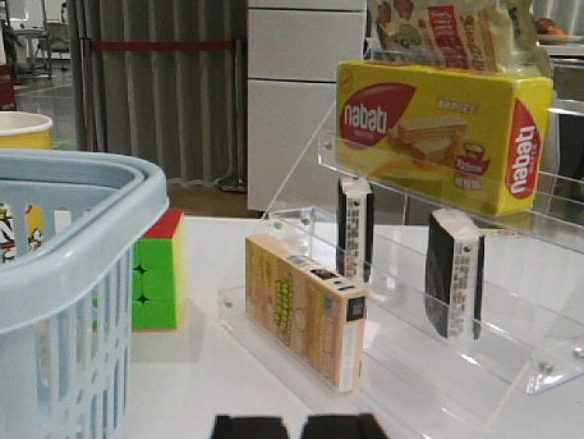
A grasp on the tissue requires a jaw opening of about 3.9 cm.
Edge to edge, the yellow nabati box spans 9.0 cm.
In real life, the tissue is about 8.3 cm long.
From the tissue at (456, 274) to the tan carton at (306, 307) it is 13.6 cm.
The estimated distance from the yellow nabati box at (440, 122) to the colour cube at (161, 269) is 26.2 cm.
